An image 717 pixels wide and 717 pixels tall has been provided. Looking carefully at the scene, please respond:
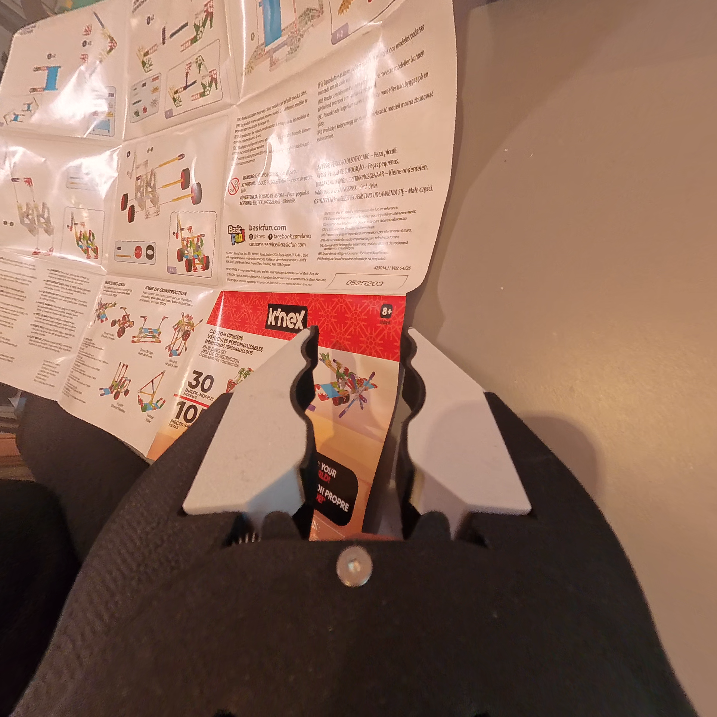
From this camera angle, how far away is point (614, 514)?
101 mm

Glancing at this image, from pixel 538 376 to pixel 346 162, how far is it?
0.17m

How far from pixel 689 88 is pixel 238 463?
200mm

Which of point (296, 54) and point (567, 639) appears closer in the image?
point (567, 639)

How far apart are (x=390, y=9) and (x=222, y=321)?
0.23 meters

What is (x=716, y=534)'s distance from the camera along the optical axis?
0.09 metres

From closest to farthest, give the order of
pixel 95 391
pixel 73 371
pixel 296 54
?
pixel 296 54 < pixel 95 391 < pixel 73 371

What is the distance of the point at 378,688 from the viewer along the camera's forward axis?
0.04 meters

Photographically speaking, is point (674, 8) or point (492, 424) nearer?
point (492, 424)

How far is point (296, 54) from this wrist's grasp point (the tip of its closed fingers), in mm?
213

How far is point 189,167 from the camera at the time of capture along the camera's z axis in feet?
0.92

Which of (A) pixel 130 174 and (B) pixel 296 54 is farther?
(A) pixel 130 174

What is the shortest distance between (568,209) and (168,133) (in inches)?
14.22

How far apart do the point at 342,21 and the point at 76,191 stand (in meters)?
0.40

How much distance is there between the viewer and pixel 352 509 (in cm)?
15.1

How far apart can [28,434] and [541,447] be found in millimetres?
612

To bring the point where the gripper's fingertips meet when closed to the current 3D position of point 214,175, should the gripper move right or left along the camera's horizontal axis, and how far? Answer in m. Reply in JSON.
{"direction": "left", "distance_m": 0.126}

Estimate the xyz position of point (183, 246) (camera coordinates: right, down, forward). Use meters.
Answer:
(-0.166, -0.106, 0.285)

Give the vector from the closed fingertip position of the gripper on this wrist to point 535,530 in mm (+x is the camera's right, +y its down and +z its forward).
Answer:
(34, 48, -94)

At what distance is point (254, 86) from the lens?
237 mm

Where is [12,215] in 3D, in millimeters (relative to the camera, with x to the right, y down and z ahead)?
(-494, -205, 430)

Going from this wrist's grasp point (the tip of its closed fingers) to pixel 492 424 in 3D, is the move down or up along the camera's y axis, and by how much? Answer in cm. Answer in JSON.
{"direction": "down", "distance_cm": 3.3}

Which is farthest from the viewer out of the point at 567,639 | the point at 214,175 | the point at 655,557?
the point at 214,175

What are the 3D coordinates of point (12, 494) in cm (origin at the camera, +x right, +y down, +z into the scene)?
(-35.3, 13.9, 30.6)

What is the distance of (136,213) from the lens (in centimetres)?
32.5

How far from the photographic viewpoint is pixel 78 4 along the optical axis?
531mm

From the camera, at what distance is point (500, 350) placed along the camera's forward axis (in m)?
0.13
